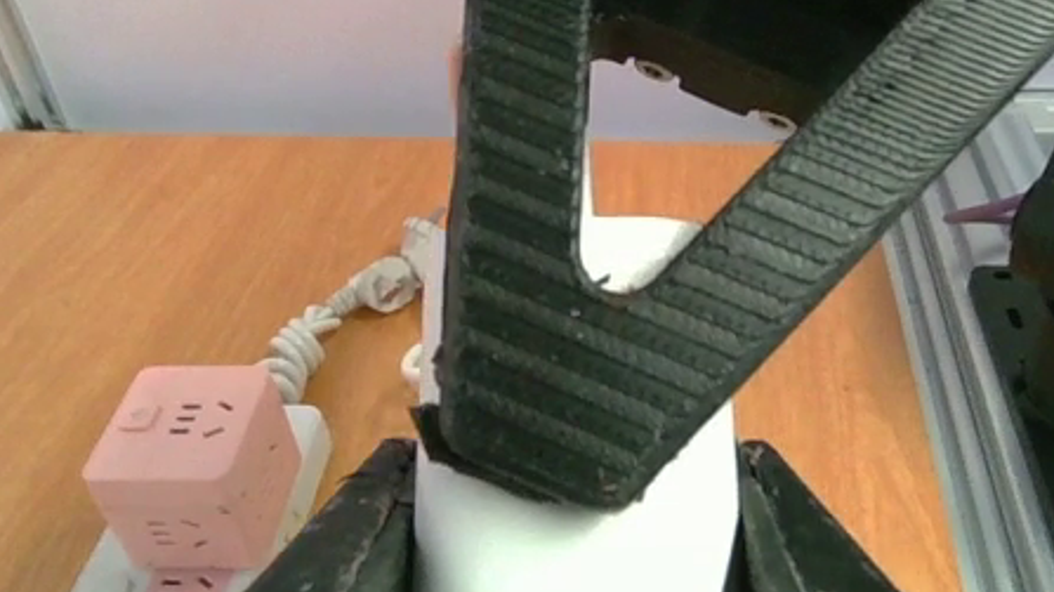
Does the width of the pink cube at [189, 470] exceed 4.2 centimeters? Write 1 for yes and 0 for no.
1
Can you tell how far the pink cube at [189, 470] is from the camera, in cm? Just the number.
34.9
